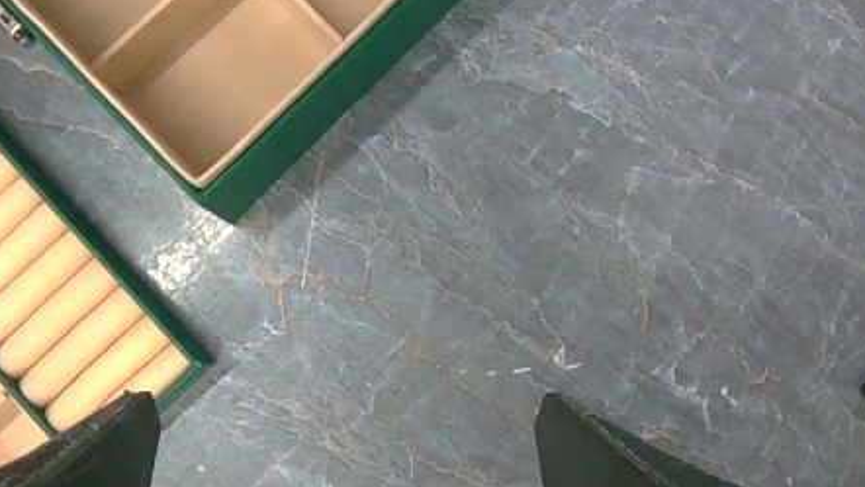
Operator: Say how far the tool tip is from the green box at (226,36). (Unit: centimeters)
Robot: Straight-line range from the fingertips to the green box at (226,36): 24.2 centimeters.
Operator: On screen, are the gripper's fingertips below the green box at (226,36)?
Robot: Yes.
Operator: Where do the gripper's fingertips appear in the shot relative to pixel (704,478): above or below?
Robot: The gripper's fingertips appear above pixel (704,478) in the shot.
